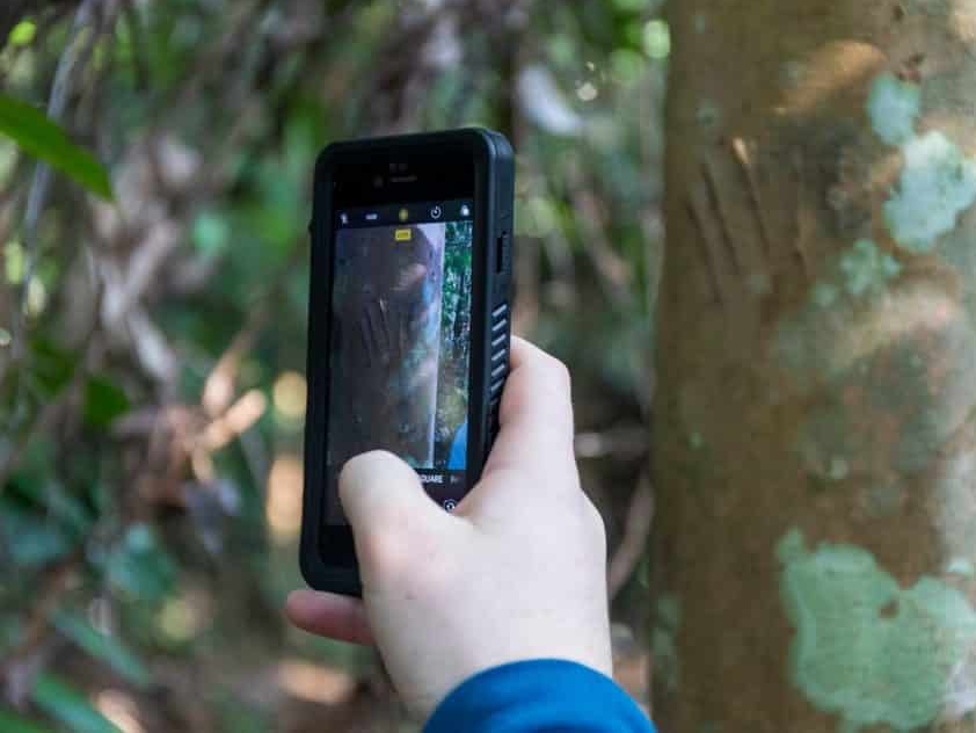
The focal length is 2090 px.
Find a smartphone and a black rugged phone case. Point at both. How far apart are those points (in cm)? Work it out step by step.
Smartphone: pixel (403, 321), depth ≈ 65.0 cm
Black rugged phone case: pixel (482, 321), depth ≈ 62.3 cm
Gap in the image plane ≈ 2.6 cm
Depth gap = 65.0 - 62.3 = 2.7 cm
Distance = √(gap in the image plane² + depth gap²) = √(2.6² + 2.7²) = 3.7 cm
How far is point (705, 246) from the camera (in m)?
0.747
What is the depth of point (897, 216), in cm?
71.2
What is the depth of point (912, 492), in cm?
70.0
